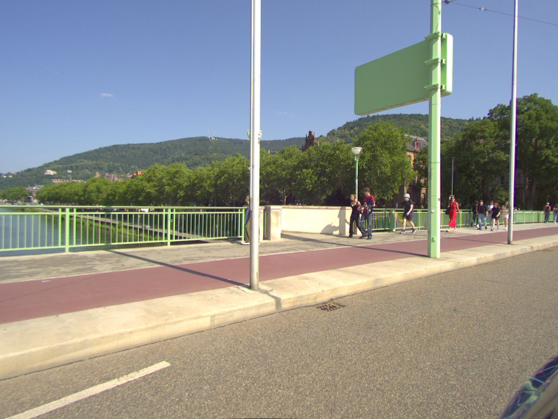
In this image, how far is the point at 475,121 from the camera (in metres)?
62.8

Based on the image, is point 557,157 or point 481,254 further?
point 557,157

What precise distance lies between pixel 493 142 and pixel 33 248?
64433mm

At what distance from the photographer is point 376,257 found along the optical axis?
864 centimetres

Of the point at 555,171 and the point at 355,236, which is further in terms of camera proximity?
the point at 555,171

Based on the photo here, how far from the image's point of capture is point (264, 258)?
7.79 m

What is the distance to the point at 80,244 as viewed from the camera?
26.1 ft

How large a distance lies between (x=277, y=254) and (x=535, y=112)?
6455 cm

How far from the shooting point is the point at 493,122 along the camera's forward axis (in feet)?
194

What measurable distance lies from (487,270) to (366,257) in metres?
2.91

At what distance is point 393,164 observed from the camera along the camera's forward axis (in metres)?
58.2

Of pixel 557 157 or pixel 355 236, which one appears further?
pixel 557 157

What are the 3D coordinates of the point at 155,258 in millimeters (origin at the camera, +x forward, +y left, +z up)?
(7278, 2630, -1015)

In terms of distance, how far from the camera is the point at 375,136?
184 feet

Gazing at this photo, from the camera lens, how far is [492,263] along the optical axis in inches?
375

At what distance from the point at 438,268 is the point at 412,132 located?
54.5 metres

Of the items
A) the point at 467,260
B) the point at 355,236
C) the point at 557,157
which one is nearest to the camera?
the point at 467,260

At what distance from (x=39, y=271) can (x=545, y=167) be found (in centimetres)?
7464

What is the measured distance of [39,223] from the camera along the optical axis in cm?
735

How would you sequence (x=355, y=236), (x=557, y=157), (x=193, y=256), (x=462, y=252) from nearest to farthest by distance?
(x=193, y=256) < (x=462, y=252) < (x=355, y=236) < (x=557, y=157)

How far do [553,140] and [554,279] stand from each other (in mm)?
60714

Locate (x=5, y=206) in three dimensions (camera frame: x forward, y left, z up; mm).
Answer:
(6987, 5741, 55)

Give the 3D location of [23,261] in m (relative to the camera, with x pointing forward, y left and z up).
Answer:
(6.59, 5.03, -0.98)
